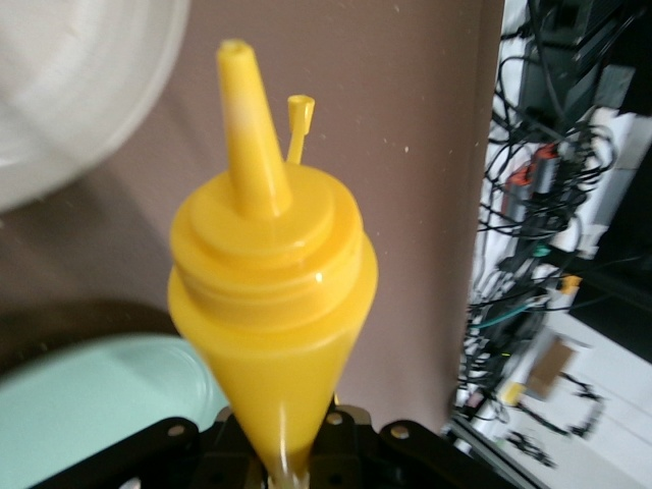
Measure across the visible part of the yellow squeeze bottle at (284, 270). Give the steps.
Physical span ≈ 4.6 cm
Endpoints: (171, 241), (373, 294)
Span in pixels = sqrt((373 - 171)^2 + (294 - 241)^2) = 209 px
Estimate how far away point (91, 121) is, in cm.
16.9
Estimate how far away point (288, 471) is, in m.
0.10
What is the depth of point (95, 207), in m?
0.20
